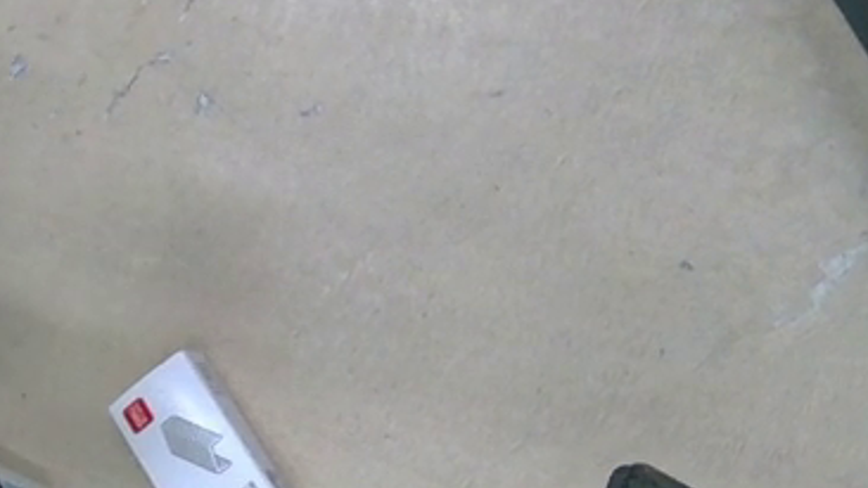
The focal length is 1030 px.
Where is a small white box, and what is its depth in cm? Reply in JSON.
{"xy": [200, 453], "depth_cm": 29.9}
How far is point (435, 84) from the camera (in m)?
0.298
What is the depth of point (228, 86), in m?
0.319
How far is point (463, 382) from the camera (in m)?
0.292
